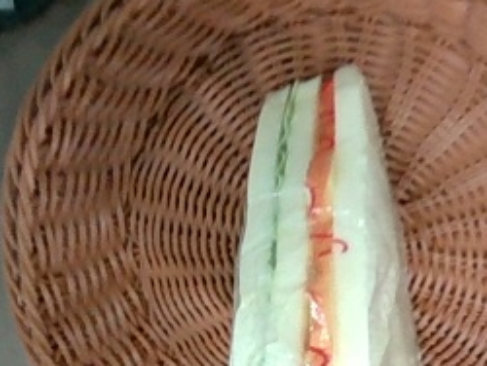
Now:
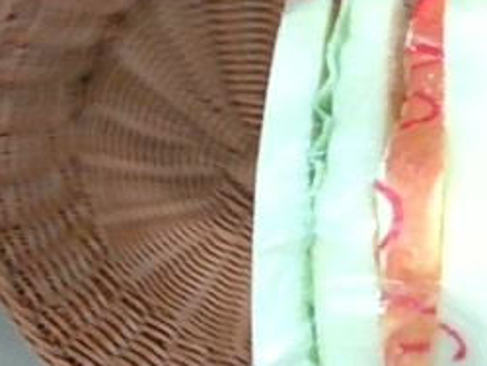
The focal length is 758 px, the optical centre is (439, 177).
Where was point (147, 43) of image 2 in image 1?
[226, 91]
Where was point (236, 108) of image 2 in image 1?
hidden
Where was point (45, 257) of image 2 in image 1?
[83, 309]
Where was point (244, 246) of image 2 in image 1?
hidden
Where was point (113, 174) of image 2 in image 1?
[168, 225]
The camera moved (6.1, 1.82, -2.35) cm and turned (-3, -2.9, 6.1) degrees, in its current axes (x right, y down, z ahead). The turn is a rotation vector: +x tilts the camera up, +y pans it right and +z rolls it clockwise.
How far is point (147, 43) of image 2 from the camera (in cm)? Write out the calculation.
Same point in image 1: (226, 91)
Lens distortion: small
Without the rotation = (226, 91) rotated by (3, 2.9, -6.1) degrees = (256, 73)
Disparity in x = 256 − 147 = 109 px
Pixels from centre = 256 − 439 = -183 px
Depth = (focal length × move right − pixels from centre × move ahead) / disparity = (758 × 6.1 − (-183) × (-2.35)) / 109 = (4623.8 − 430.05) / 109 = 4193.75 / 109 = 38.5 cm
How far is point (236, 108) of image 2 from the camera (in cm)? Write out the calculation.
Same point in image 1: hidden, so can't triangulate
Estimated depth ≈ 37.7 cm
